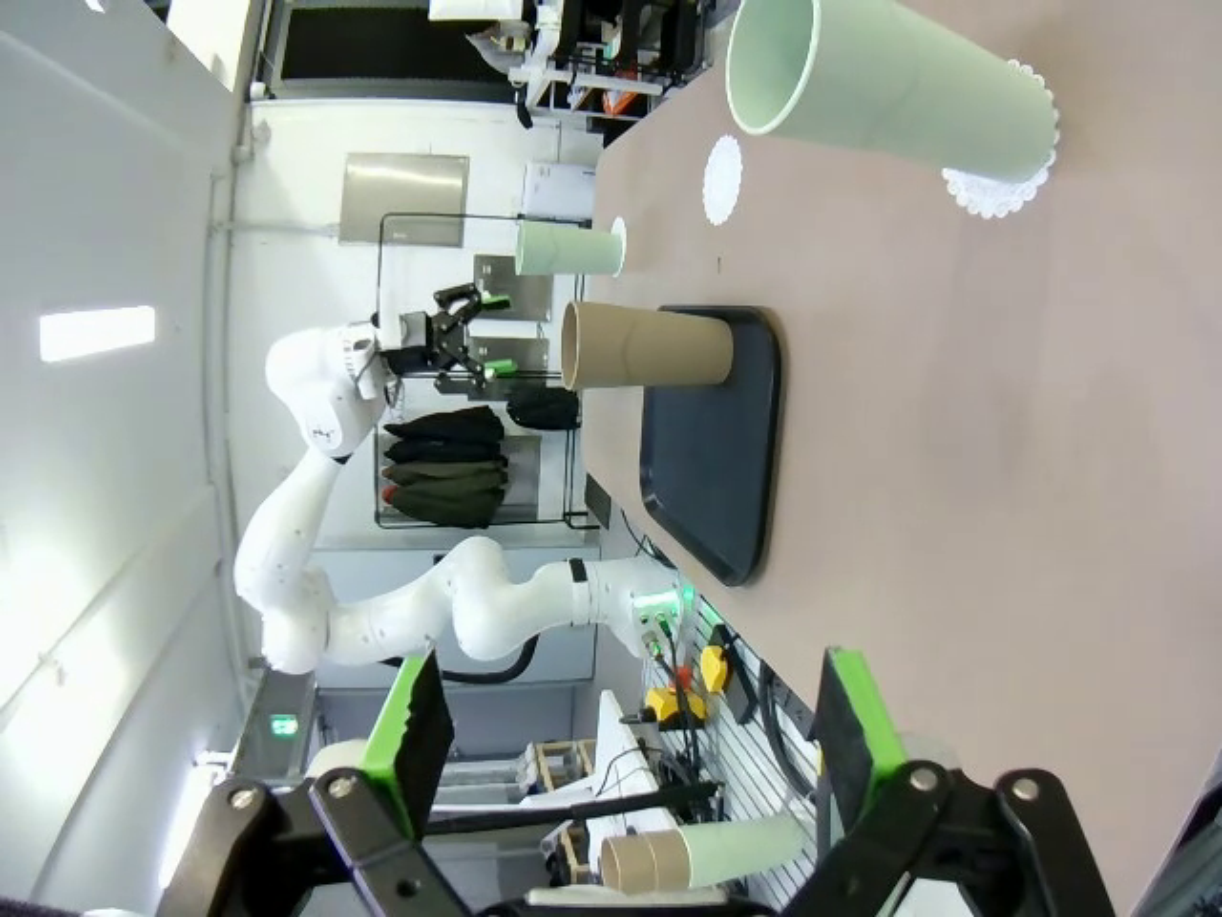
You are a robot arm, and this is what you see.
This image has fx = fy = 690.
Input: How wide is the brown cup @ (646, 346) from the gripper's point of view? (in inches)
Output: 2.9 inches.
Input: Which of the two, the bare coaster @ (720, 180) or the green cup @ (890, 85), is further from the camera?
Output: The bare coaster.
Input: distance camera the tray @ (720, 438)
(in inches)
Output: 27.3 inches.
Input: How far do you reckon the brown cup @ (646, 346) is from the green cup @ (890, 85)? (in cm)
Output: 40.3 centimetres.
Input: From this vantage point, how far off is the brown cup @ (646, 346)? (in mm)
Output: 629 millimetres.
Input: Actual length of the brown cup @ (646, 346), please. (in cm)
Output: 16.9 centimetres.
